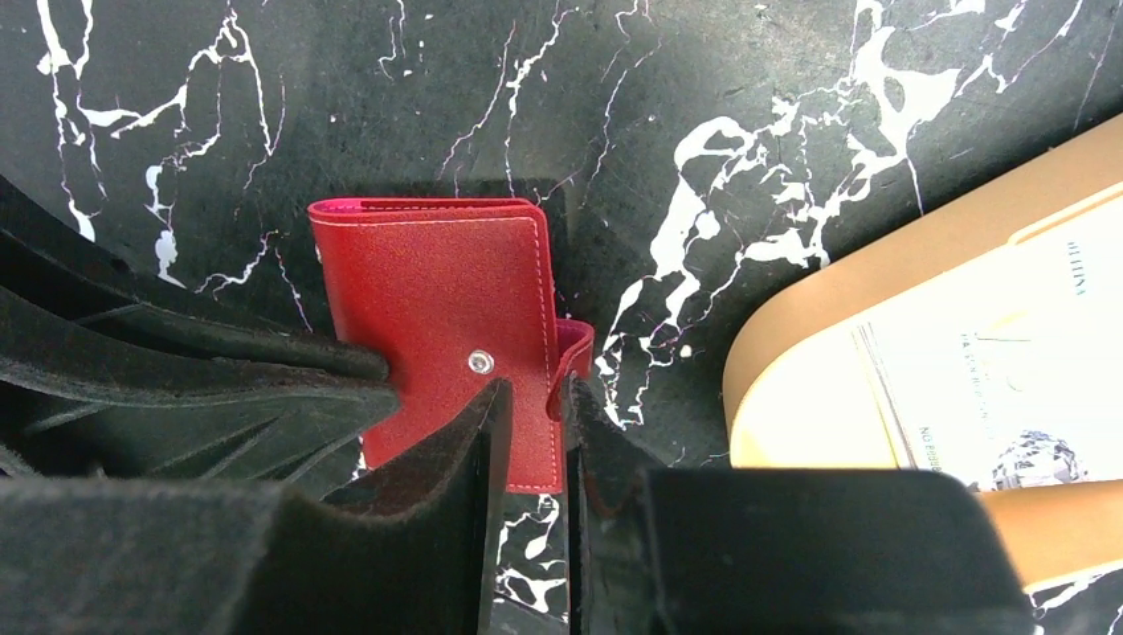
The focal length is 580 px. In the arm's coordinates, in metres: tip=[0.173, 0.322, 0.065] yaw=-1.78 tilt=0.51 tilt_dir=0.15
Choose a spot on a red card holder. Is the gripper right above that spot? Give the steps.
Red card holder: at (439, 278)
Going straight down, the gripper lands at: (557, 336)
Error right in the image ~ -0.036 m
Error up in the image ~ 0.019 m
Image right, in the arm's axes = (cos(yaw), sin(yaw)) = (cos(-1.78), sin(-1.78)) = (-0.208, -0.978)
Image up, in the arm's axes = (-sin(yaw), cos(yaw)) = (0.978, -0.208)
Move = error right * image right + error up * image up = -0.036 * (-0.208, -0.978) + 0.019 * (0.978, -0.208) = (0.026, 0.031) m
Goal = tip + move = (0.173, 0.322) + (0.026, 0.031) = (0.199, 0.353) m
Distance to move = sqrt(0.026**2 + 0.031**2) = 0.040 m
Lined up (within 0.02 m)? 0.040 >= 0.02, so no
